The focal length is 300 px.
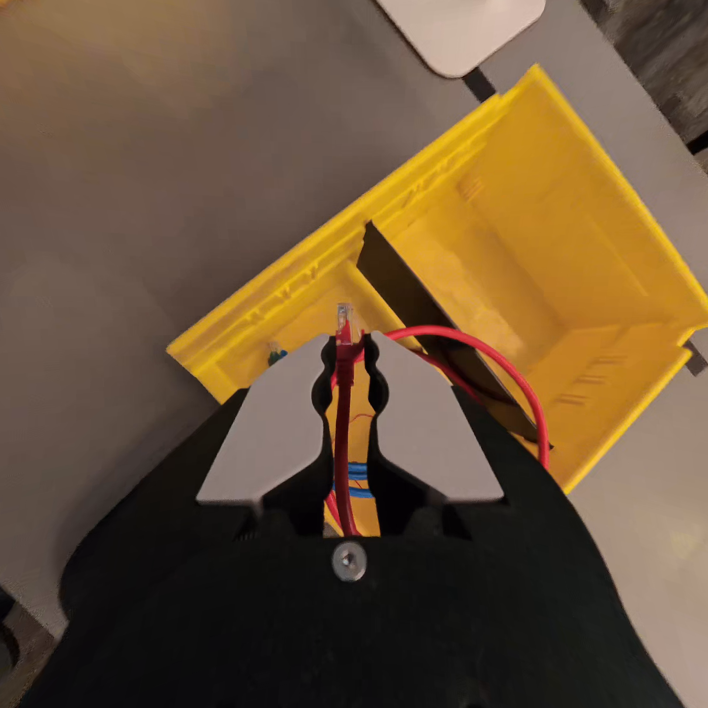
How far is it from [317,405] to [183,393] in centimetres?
19.7

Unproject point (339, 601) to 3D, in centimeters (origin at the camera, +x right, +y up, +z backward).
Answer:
(-0.2, -3.8, -4.6)

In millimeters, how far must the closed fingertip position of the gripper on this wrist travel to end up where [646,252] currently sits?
223

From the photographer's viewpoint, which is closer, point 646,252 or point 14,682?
point 646,252

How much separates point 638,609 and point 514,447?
0.41 metres

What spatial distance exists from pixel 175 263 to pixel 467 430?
26.5cm

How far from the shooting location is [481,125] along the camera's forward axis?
199 millimetres

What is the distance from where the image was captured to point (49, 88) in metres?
0.24

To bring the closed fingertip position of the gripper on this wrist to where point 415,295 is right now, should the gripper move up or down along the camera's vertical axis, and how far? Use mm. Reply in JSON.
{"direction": "up", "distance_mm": 34}

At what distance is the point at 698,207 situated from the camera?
1.107ft

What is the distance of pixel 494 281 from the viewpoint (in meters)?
0.29

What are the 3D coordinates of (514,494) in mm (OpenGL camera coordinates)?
(35, -31, -65)

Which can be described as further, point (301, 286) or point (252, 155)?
point (252, 155)

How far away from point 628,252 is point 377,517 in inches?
10.97

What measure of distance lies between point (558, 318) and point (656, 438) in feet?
0.56

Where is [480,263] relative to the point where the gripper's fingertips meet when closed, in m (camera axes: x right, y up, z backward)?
(0.124, 0.081, -0.142)

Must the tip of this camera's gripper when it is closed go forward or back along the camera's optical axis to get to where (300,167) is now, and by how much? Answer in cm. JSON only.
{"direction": "forward", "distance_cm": 12.5}

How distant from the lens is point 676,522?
0.31m

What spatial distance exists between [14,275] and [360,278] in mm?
271

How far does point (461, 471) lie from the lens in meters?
0.07

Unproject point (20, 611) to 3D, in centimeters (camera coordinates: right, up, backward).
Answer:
(-70.9, -54.7, -63.1)

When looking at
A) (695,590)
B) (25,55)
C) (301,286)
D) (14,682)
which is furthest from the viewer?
(14,682)

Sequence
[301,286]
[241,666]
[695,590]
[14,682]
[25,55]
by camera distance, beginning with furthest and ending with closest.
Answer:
[14,682] > [695,590] > [25,55] > [301,286] > [241,666]

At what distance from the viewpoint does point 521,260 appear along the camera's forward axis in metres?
0.29

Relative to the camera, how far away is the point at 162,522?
0.06 metres

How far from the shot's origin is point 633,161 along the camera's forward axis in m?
0.33

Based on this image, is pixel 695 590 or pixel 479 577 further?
pixel 695 590
